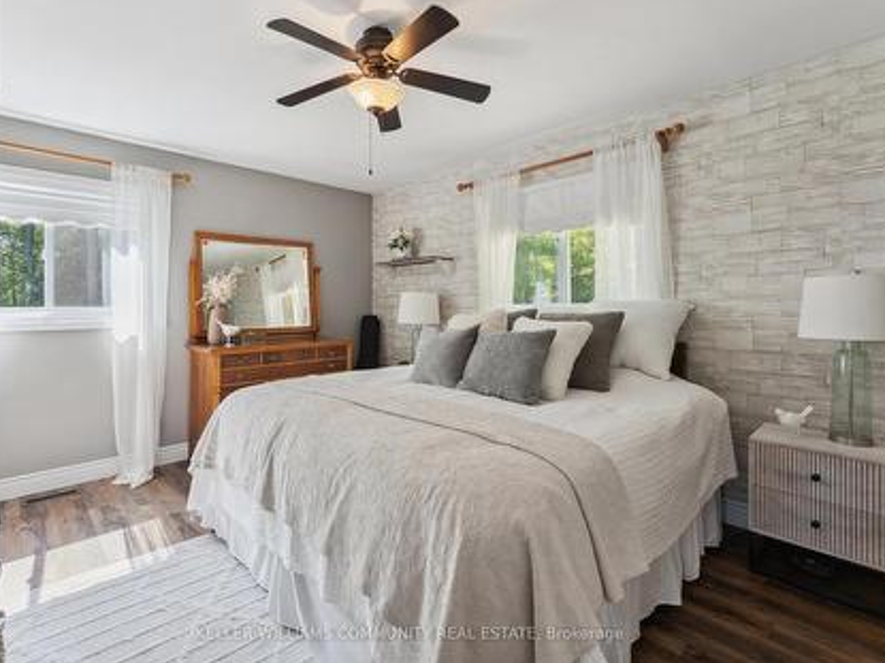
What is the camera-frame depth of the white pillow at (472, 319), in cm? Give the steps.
Opposite edges: (445, 324), (507, 319)
True span parallel to the image plane ≈ 38.0 cm
Span in the image = √((507 - 445)² + (324 - 319)²) = 62 px
Focal length ≈ 450 px
Depth = focal length · true span / span in the image = 450 · 38.0 / 62 = 275.8 cm
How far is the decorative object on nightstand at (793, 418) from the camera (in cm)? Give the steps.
Opposite edges: (773, 412), (814, 408)
True span parallel to the image plane ≈ 18.9 cm
Span in the image = √((814 - 773)² + (412 - 408)²) = 41 px
Depth = focal length · true span / span in the image = 450 · 18.9 / 41 = 207.4 cm
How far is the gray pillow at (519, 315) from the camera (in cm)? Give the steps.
Opposite edges: (506, 324), (536, 308)
True span parallel to the image plane ≈ 21.2 cm
Span in the image = √((536 - 506)² + (324 - 308)²) = 34 px
Depth = focal length · true span / span in the image = 450 · 21.2 / 34 = 280.6 cm
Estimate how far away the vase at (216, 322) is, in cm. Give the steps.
Opposite edges: (217, 304), (214, 345)
True span parallel to the image plane ≈ 33.1 cm
Span in the image = √((217 - 214)² + (345 - 304)²) = 41 px
Depth = focal length · true span / span in the image = 450 · 33.1 / 41 = 363.3 cm
